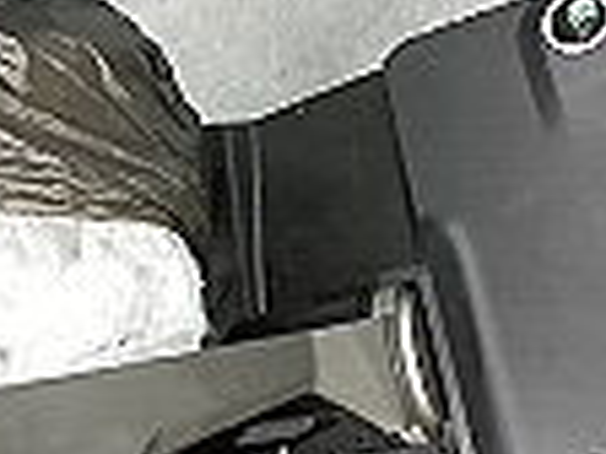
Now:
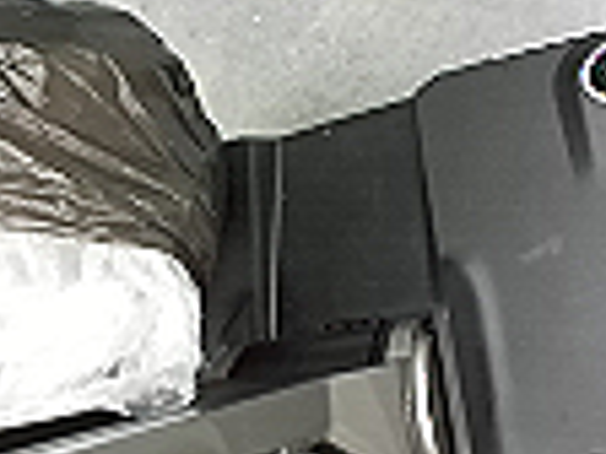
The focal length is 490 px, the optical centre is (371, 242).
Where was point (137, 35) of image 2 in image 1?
[111, 19]
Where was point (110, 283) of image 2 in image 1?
[111, 261]
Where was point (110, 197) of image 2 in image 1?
[105, 177]
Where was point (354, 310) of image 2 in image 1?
[339, 280]
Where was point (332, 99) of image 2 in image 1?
[305, 80]
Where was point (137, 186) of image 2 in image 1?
[129, 167]
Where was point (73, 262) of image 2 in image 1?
[72, 244]
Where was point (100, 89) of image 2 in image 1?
[82, 73]
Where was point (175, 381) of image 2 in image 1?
[181, 348]
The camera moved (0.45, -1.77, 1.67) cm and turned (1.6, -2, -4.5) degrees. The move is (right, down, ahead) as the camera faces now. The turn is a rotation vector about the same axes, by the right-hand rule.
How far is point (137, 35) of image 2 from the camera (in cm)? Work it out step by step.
Match in image 1: (111, 19)
Lens distortion: small
Without the rotation = (111, 19) rotated by (-1.6, 2, 4.5) degrees = (153, 21)
Parallax in x = 153 - 137 = 16 px
Pixels from centre = 153 - 371 = -218 px
Depth = (focal length * move right - pixels from centre * move ahead) / parallax = (490 * 0.45 - (-218) * 1.67) / 16 = (220.5 - (-364.06)) / 16 = 584.56 / 16 = 36.5 cm
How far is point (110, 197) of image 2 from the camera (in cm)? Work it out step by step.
Match in image 1: (105, 177)
Lens distortion: small
Without the rotation = (105, 177) rotated by (-1.6, 2, 4.5) degrees = (133, 172)
Parallax in y = 172 - 197 = -25 px
Pixels from centre = 172 - 242 = -70 px
Depth = (focal length * move down - pixels from centre * move ahead) / parallax = (490 * (-1.77) - (-70) * 1.67) / (-25) = (-867.3 - (-116.9)) / (-25) = -750.4 / (-25) = 30.0 cm
